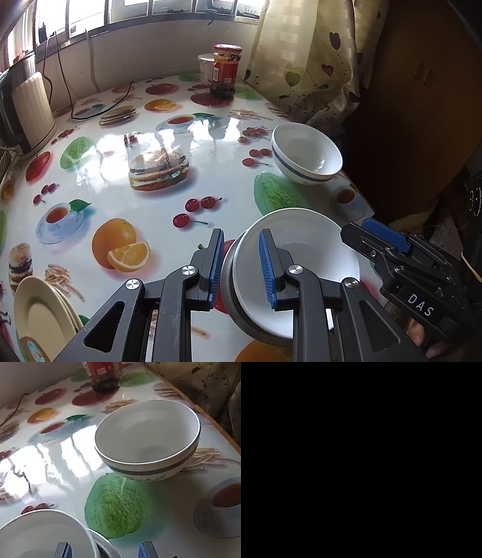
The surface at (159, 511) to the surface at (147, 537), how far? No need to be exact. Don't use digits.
three centimetres
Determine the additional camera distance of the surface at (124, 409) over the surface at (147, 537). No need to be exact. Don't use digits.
seven centimetres
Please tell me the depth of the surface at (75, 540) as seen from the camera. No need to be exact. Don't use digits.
fourteen centimetres
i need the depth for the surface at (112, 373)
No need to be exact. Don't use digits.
forty-six centimetres
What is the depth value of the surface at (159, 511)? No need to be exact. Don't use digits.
twenty-two centimetres
